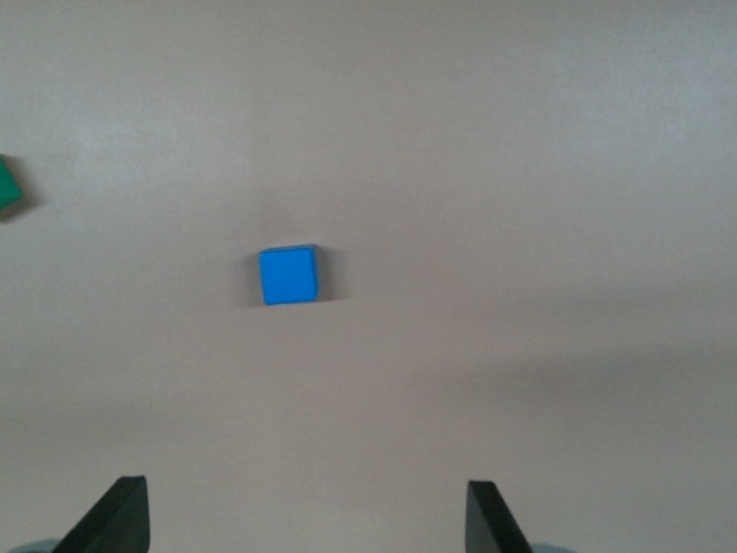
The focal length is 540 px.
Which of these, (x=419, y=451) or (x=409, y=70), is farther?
(x=419, y=451)

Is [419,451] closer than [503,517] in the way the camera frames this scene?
No

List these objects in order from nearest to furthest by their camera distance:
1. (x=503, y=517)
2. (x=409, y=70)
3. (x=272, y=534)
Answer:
(x=503, y=517)
(x=409, y=70)
(x=272, y=534)

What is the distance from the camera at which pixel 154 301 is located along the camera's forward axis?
0.55m

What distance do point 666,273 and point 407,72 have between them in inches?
12.93

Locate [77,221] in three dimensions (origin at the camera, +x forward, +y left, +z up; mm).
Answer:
(536, 293, 55)

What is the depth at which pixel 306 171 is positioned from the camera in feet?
1.75

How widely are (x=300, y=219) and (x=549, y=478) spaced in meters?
0.39

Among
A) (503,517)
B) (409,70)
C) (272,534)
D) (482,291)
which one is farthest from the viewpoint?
(272,534)

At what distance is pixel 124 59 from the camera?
0.51 metres

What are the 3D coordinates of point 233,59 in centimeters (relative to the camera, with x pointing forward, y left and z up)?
(51.7, 12.9, 20.6)

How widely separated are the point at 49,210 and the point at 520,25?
49.2 cm

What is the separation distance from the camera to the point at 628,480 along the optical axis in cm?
59.0

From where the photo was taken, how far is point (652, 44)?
52.3 cm

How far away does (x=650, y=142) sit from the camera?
537 mm

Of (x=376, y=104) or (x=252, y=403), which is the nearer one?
(x=376, y=104)

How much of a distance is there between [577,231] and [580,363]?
0.14 m

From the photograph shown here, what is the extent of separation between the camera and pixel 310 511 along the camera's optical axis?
23.18 inches

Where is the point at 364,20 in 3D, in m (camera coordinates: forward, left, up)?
(0.515, 0.004, 0.240)

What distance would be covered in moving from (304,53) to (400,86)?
95mm

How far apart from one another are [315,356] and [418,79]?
292 mm

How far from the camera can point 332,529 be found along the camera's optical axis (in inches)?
23.35

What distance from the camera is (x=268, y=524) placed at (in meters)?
0.59
